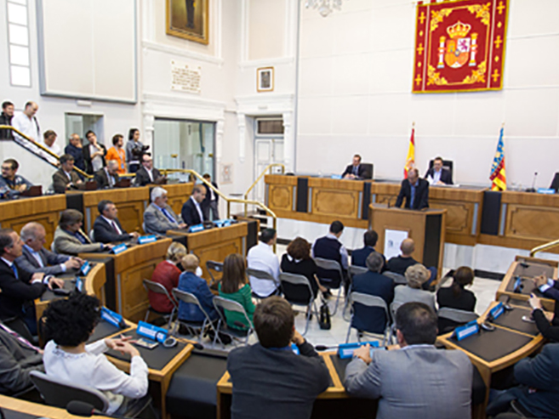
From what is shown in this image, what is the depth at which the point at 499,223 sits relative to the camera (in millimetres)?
6913

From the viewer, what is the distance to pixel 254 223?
6234 mm

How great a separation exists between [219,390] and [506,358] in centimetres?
161

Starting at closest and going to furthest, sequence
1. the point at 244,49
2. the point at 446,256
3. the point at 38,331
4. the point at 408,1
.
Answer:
1. the point at 38,331
2. the point at 446,256
3. the point at 408,1
4. the point at 244,49

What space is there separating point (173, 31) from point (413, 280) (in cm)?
880

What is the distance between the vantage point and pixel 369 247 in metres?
4.84

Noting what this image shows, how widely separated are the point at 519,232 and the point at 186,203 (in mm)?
5194

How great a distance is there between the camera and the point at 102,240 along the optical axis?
460cm

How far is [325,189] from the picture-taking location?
8341mm

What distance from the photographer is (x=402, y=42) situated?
931 cm

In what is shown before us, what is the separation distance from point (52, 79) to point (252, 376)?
767cm

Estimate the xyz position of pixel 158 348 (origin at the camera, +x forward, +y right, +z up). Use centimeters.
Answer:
(235, -68, -79)

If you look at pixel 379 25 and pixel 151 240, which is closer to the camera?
pixel 151 240

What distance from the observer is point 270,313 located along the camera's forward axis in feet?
5.90

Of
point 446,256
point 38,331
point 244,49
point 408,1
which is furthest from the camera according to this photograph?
point 244,49

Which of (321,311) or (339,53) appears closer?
(321,311)

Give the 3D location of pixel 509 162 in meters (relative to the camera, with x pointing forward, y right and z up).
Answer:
(8.52, 4.57, 0.93)

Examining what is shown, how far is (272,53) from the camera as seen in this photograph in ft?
36.6

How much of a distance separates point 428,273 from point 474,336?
0.85m

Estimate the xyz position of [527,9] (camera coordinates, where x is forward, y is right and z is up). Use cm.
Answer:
(810, 467, 377)

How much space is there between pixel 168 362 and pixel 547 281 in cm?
303

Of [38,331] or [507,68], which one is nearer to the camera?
[38,331]

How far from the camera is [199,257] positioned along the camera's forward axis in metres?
5.22
